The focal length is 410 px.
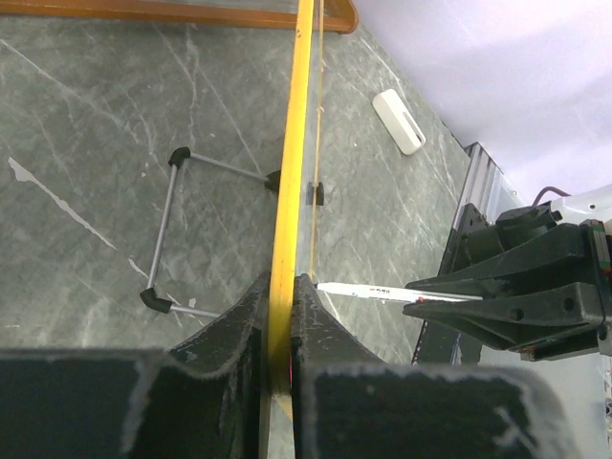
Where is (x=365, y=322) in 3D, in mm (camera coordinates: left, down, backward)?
(-68, 106, -470)

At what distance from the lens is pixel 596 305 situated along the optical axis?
22.2 cm

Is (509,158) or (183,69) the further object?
(509,158)

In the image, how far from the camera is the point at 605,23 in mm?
622

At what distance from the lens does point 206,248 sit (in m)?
0.373

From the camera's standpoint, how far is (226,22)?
0.483 meters

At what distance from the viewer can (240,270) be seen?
388 millimetres

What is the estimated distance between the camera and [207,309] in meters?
0.354

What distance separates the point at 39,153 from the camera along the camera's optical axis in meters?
0.313

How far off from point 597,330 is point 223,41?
17.93 inches

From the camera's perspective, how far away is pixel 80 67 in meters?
0.357

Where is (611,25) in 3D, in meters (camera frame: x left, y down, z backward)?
(-0.460, -0.307, -0.621)

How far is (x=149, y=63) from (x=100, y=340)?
0.878 ft

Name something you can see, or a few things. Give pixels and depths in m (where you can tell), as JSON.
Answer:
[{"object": "wire stand", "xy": [163, 227]}, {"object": "silver-white marker", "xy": [376, 291], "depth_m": 0.301}]

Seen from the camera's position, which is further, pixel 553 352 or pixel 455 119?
pixel 455 119

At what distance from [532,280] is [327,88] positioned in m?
0.409

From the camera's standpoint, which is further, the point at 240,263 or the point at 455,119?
the point at 455,119

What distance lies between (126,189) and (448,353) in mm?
436
